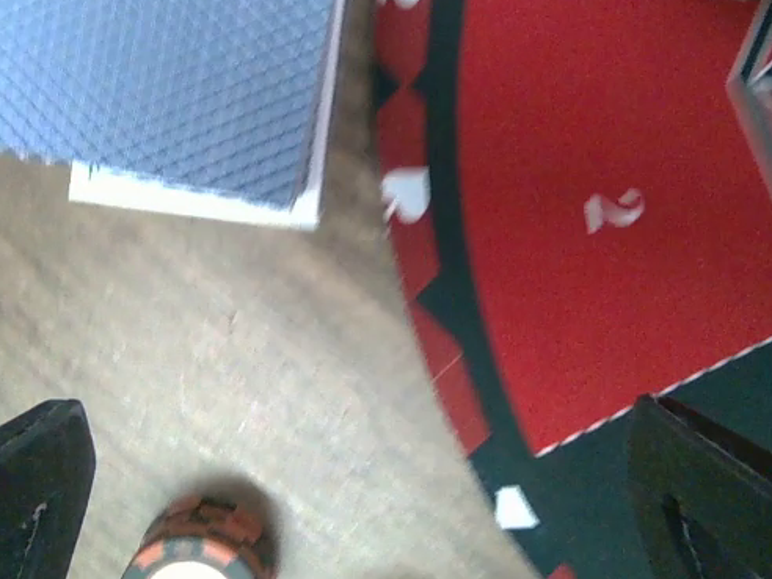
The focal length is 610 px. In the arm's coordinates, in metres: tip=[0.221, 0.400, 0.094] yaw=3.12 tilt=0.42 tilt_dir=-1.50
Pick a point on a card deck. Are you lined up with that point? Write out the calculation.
Card deck: pixel (140, 50)
Spot straight below the gripper: (368, 331)
Offset right in the image ~ -0.050 m
Offset up in the image ~ 0.070 m
Image right, in the arm's axes = (cos(yaw), sin(yaw)) = (cos(3.12), sin(3.12)) = (-1.000, 0.022)
Image up, in the arm's axes = (-sin(yaw), cos(yaw)) = (-0.022, -1.000)
Move = offset right * image right + offset up * image up = -0.050 * (-1.000, 0.022) + 0.070 * (-0.022, -1.000) = (0.048, -0.071) m
Target = tip + move = (0.221, 0.400) + (0.048, -0.071) = (0.269, 0.329) m
Length of the move = sqrt(0.048**2 + (-0.071)**2) = 0.086 m
Lined up (within 0.02 m)? 0.086 >= 0.02, so no
